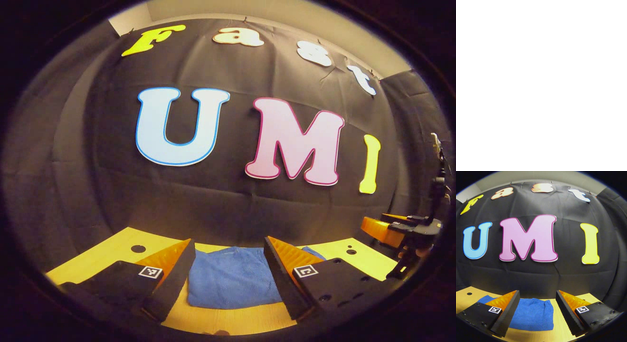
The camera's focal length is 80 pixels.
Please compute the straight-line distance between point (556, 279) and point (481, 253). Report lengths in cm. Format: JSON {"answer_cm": 52.7}
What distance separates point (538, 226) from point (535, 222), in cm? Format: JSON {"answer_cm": 3.2}
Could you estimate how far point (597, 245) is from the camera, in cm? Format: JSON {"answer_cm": 42.8}
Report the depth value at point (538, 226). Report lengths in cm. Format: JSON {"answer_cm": 39.5}
